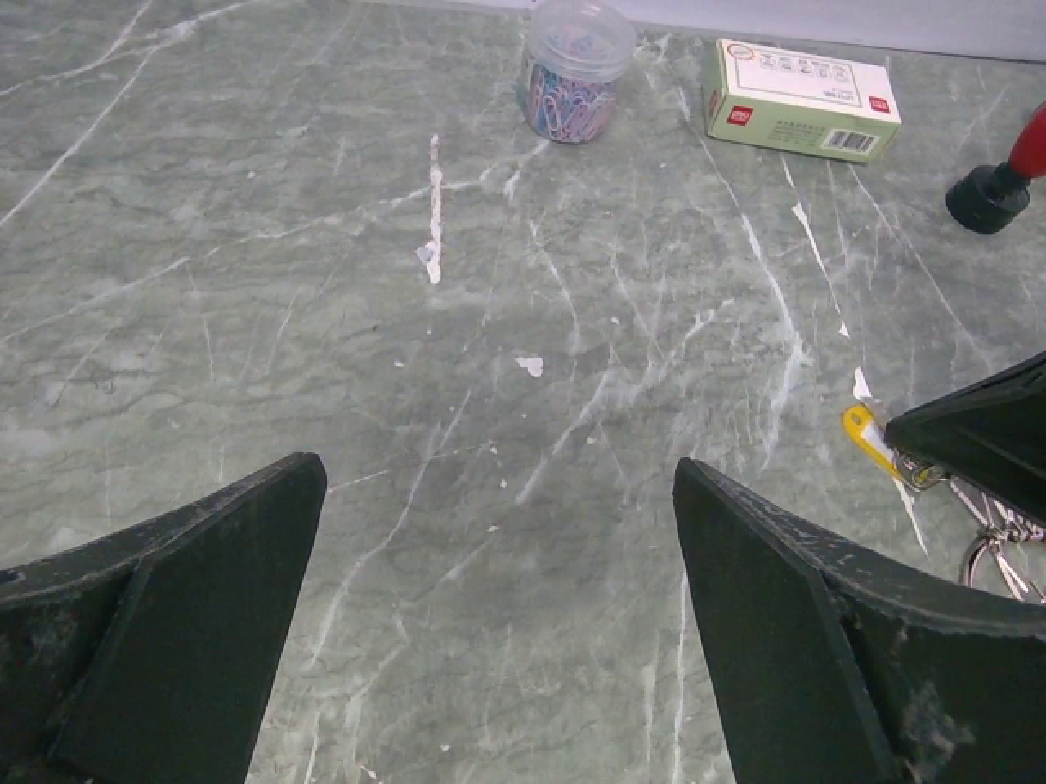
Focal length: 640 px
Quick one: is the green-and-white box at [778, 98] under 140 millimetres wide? yes
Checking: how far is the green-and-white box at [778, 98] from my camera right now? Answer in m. Maybe 0.379 metres.
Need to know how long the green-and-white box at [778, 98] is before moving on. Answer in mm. 119 millimetres, roughly.
